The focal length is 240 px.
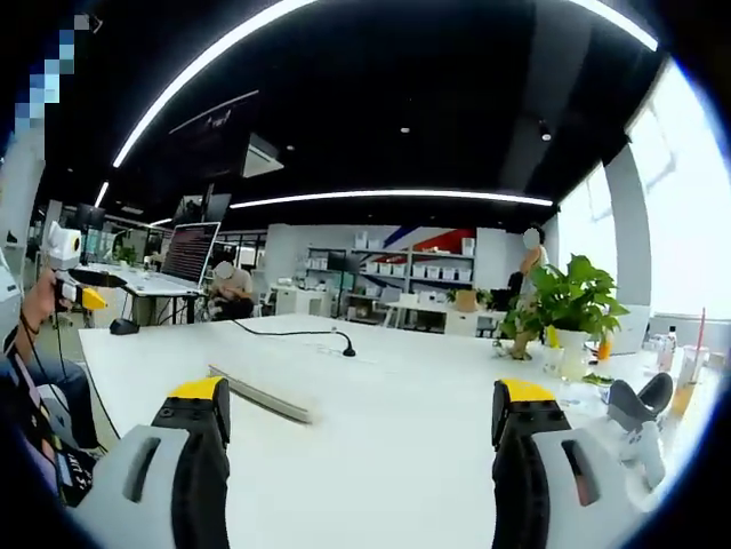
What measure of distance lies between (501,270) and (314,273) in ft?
14.109

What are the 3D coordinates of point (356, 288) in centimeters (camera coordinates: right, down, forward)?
(-12.0, 31.5, 552.3)

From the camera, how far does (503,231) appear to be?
187.35 inches

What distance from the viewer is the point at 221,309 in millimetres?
2129

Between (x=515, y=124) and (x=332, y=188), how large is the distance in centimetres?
324.3

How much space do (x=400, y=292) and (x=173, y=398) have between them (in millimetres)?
5282

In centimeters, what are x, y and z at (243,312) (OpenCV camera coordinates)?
(-122.7, 39.2, 226.6)

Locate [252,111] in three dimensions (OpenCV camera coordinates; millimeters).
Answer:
(-371, -555, 618)

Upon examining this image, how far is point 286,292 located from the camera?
139.93 inches

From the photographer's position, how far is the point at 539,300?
24.87 inches

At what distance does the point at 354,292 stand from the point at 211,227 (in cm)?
479.6

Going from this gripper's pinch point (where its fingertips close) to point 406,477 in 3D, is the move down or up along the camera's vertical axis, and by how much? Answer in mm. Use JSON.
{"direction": "down", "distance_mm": 165}

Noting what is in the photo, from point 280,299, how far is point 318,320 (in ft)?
8.427

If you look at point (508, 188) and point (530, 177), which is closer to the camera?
point (530, 177)

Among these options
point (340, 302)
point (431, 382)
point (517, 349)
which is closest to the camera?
point (431, 382)

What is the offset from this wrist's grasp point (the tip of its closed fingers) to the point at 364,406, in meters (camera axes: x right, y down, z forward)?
(-0.007, 0.168, 0.238)

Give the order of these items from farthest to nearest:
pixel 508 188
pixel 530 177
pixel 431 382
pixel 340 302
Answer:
pixel 340 302 > pixel 508 188 > pixel 530 177 > pixel 431 382

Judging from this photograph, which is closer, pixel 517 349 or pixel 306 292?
pixel 517 349

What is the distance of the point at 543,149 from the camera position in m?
2.088

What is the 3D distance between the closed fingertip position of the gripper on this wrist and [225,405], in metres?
0.086

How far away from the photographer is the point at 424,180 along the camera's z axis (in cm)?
359.8

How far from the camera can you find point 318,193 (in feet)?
13.914

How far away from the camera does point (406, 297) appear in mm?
3423

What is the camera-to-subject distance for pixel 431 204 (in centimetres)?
492.0

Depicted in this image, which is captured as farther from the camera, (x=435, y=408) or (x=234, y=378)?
(x=435, y=408)

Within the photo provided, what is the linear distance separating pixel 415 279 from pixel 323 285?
1973 millimetres

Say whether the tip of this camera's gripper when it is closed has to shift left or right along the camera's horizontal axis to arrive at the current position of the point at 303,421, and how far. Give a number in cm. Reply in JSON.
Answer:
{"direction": "left", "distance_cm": 9.6}
